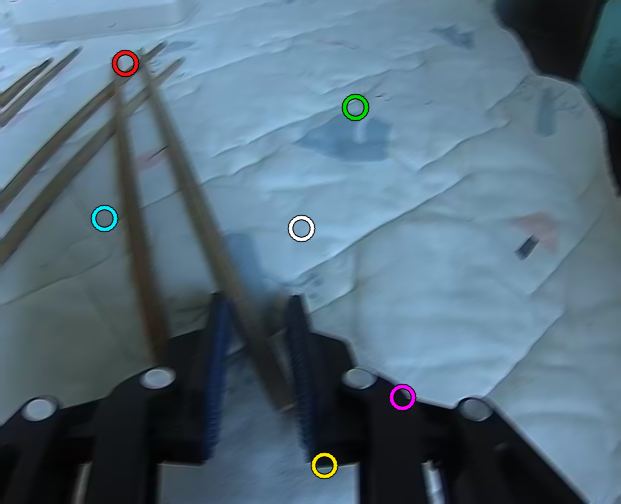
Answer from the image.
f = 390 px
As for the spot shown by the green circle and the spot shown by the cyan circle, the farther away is the spot shown by the green circle.
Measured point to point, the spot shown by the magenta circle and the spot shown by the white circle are 0.089 metres apart.
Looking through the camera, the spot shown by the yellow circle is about 0.069 metres away.
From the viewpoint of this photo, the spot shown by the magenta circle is 0.076 metres away.
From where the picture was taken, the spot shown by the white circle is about 0.152 metres away.
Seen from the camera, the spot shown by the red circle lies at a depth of 0.226 metres.
